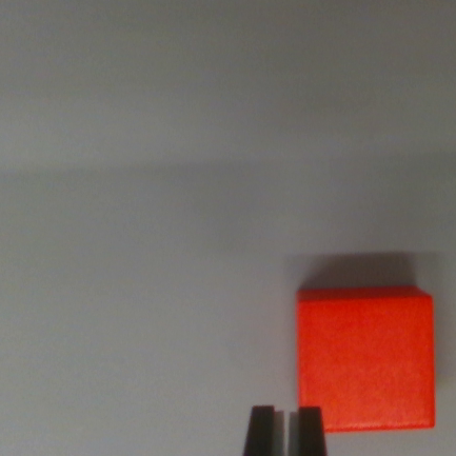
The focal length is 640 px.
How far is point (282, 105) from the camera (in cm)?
22.6
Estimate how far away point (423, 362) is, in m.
0.213
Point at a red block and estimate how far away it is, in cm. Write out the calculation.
Location: (364, 337)
Opposite edges: (364, 289), (367, 430)
Apparent size = sqrt((367 - 364)**2 + (430 - 289)**2) = 141 px
Real size ~ 4.6 cm
Distance from the camera = focal length * real size / apparent size = 640 * 4.6 / 141 = 20.9 cm
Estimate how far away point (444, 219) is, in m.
0.232
